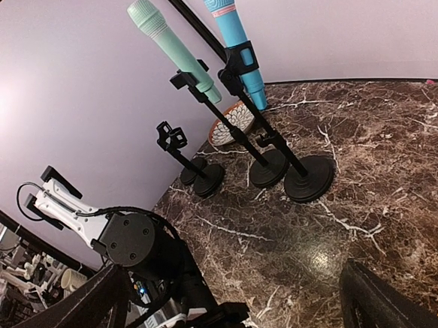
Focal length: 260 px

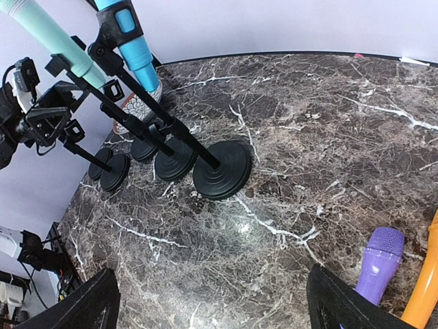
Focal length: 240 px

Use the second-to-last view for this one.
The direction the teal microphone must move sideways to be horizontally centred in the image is right.
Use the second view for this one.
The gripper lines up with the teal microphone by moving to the left.
